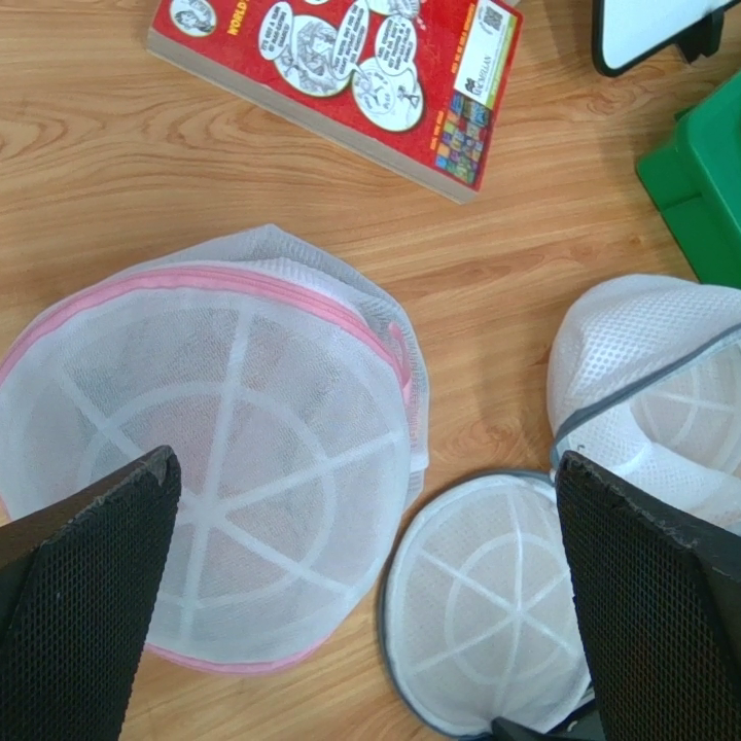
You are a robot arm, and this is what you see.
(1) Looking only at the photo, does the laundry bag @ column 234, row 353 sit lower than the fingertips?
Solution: No.
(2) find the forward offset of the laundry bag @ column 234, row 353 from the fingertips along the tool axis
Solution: 6.9 centimetres or so.
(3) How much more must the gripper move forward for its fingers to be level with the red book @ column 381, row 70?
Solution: Roughly 29.4 centimetres ahead of the tips.
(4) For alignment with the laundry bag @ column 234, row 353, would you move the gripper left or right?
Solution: Easy: left.
